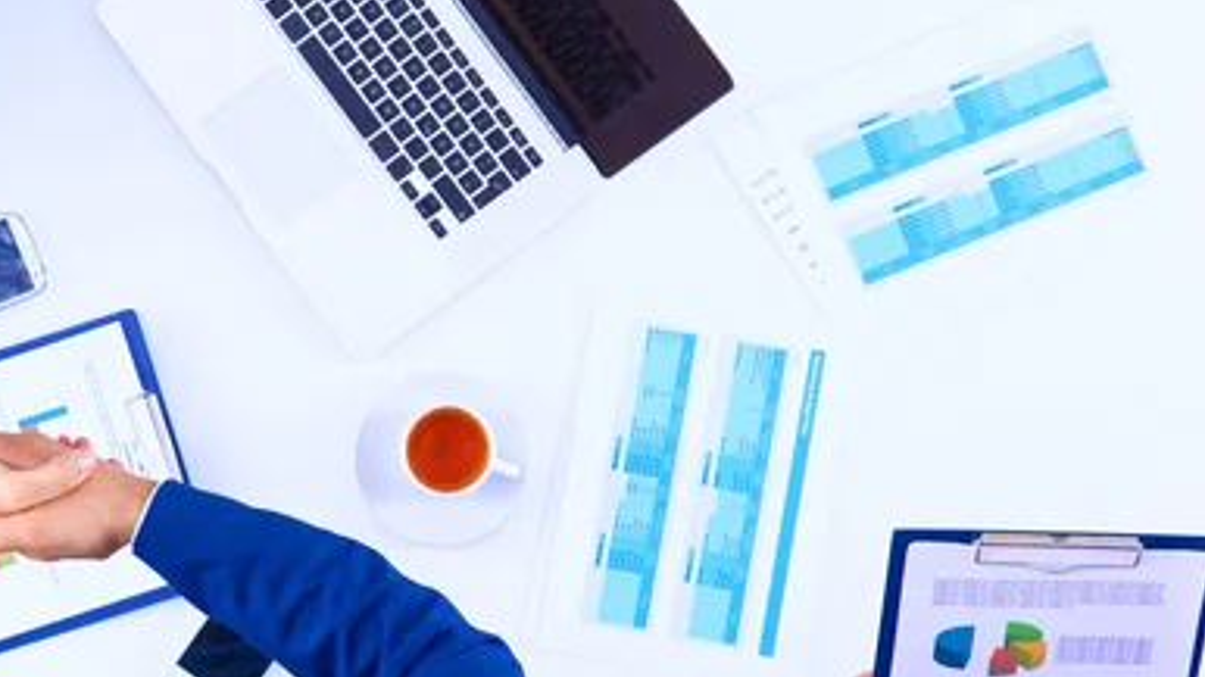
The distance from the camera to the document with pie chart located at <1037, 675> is one hundred eighty-five centimetres.
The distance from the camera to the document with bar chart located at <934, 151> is one hundred ninety centimetres.
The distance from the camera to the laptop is one hundred ninety centimetres.
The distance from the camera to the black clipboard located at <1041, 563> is one hundred eighty-two centimetres.
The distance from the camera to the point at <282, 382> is one hundred ninety-two centimetres.
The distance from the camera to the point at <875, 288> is one hundred ninety centimetres.
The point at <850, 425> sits one hundred ninety-one centimetres from the camera.
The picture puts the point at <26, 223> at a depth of one hundred ninety-two centimetres.
